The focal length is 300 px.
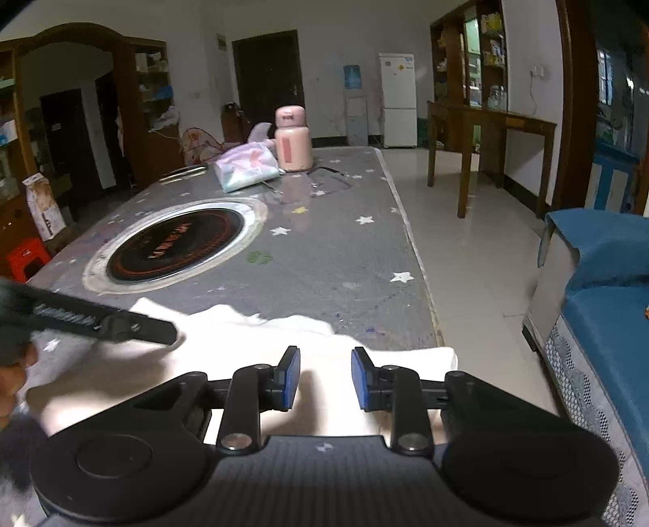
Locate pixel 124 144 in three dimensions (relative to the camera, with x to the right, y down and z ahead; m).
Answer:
(-2.548, -1.742, 2.932)

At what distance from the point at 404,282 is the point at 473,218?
2.011 m

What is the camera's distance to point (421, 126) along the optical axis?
155.98 inches

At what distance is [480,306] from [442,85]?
392.7 centimetres

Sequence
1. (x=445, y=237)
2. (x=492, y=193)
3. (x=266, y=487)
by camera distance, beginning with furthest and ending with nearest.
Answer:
(x=492, y=193) → (x=445, y=237) → (x=266, y=487)

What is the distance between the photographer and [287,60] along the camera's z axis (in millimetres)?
3703

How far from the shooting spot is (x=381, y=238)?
1.161 ft

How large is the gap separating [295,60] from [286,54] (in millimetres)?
171

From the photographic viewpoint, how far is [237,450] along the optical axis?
0.175ft

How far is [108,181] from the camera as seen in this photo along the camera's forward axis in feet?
12.270

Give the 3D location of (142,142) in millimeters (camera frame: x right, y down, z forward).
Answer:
(-2255, -1705, 2948)

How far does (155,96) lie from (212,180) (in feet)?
12.007

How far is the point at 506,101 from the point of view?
5.965ft

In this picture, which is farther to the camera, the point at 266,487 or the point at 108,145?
the point at 108,145

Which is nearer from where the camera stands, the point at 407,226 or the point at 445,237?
the point at 407,226

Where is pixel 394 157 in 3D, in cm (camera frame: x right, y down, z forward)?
(91.4, -161.2, 363.3)

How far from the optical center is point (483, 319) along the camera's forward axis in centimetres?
115.1

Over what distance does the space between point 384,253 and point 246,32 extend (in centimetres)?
508.4

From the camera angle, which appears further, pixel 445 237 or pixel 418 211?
pixel 418 211

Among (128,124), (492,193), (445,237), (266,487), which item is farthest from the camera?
(128,124)

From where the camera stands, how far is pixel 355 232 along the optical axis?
0.374 meters

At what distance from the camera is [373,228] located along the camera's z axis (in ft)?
1.240

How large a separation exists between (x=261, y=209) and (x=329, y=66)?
4.526 metres
